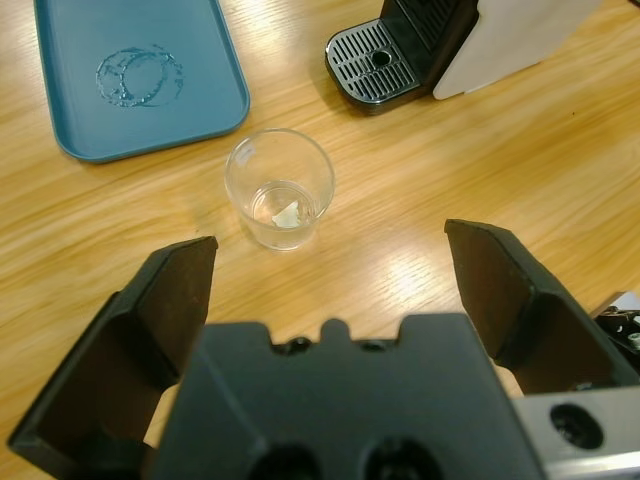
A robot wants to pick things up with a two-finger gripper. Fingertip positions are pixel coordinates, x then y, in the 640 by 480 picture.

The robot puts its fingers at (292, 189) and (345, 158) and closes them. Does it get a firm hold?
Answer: Yes

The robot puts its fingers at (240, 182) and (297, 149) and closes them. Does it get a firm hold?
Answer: No

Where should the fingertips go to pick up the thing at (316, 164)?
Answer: [[309, 197], [341, 199]]

